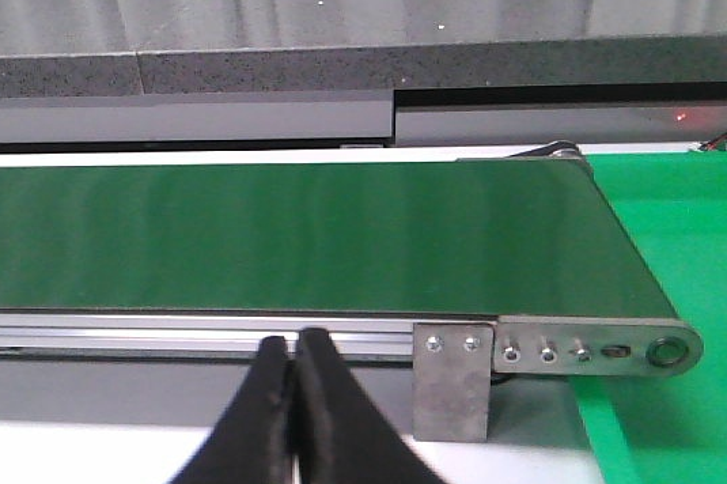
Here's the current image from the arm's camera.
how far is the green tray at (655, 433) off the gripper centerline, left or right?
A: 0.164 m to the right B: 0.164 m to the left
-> A
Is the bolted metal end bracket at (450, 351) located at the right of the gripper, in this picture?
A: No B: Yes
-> B
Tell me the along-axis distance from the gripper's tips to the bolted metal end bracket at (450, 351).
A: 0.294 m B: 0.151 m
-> B
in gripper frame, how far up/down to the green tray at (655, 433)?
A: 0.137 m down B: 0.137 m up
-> A
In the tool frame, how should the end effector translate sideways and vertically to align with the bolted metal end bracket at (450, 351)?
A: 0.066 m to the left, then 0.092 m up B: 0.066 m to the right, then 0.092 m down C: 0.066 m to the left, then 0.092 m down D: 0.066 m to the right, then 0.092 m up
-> B
